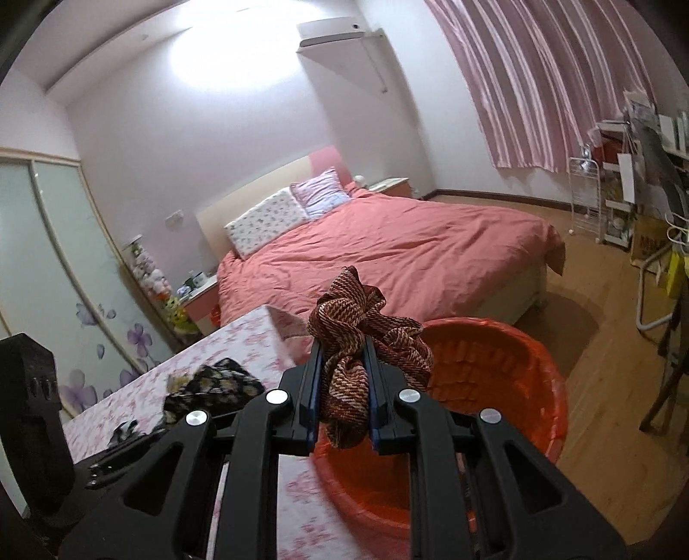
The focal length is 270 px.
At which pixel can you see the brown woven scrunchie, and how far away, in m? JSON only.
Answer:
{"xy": [346, 393], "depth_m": 0.089}

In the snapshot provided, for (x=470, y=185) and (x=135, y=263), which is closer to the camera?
(x=135, y=263)

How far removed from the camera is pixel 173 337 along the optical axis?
2.236 m

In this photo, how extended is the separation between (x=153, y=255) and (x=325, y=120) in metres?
2.096

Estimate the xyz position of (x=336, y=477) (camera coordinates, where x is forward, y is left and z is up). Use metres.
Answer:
(0.208, 0.008, -0.192)

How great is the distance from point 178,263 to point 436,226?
2.190 metres

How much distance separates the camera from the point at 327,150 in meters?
2.325

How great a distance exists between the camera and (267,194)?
221.1cm

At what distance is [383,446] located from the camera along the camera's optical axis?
0.065 m

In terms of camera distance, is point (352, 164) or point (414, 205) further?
point (352, 164)

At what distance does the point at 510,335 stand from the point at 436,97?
284.2 centimetres

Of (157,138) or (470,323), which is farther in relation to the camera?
(157,138)

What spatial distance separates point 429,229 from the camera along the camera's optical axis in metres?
1.173

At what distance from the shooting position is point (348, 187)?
239.0 centimetres

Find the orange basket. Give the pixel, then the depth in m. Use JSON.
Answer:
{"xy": [508, 344], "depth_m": 0.270}

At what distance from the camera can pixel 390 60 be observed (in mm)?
2258

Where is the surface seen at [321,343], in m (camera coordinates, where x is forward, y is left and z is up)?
(0.115, 0.010, -0.028)

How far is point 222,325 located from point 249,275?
438 mm

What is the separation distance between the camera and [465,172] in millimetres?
2469
